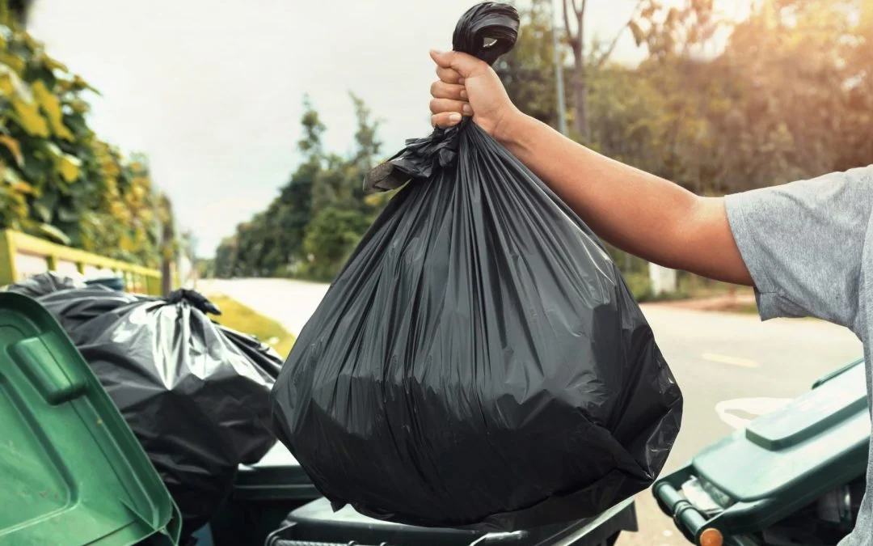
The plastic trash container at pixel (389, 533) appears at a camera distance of 7 feet.
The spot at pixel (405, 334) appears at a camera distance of 6 feet.
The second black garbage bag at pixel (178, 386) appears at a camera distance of 7 feet.
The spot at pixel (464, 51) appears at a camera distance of 6 feet.
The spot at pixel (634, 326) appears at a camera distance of 6 feet.
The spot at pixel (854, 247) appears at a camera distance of 6 feet.
